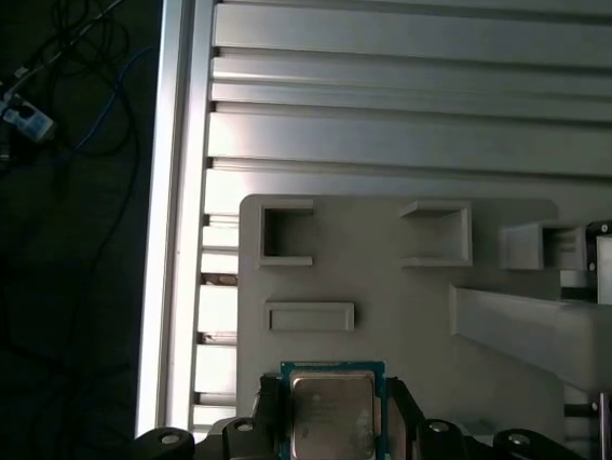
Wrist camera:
What depth would a depth sensor at the camera report for the grey fixture plate located at (391, 332)? Answer: about 28.2 centimeters
How far into the scene is the surface at (37, 166), counting from the camera? Answer: about 112.4 centimeters
From where the camera sits, does the surface at (118, 312) lie nearer than the surface at (332, 97)? Write 1 for yes and 0 for no. Answer: 0
Between the cpu located at (331, 418) and the surface at (327, 297), which is at greater depth? Answer: the surface at (327, 297)
depth check: the surface at (15, 107) vs the surface at (433, 414), which is farther Answer: the surface at (15, 107)
